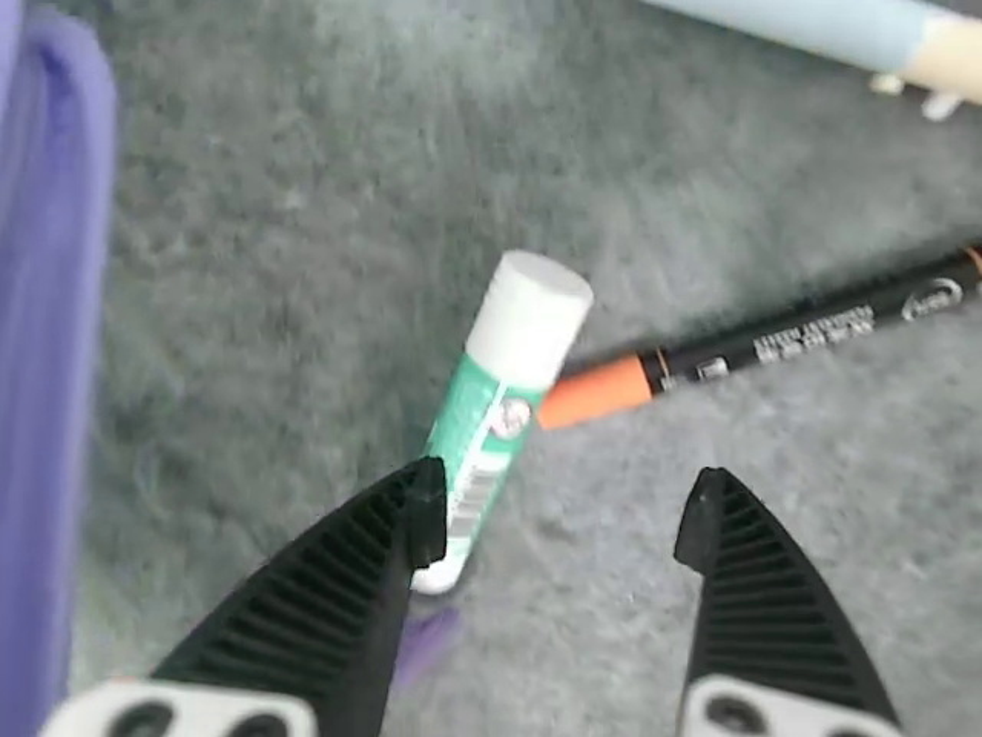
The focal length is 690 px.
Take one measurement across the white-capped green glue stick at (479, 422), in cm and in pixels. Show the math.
True size ~ 2.0 cm
Edges: (442, 405), (522, 443)
Apparent size = sqrt((522 - 442)**2 + (443 - 405)**2) = 89 px
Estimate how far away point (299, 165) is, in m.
0.140
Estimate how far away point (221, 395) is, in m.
0.162
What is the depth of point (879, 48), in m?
0.125
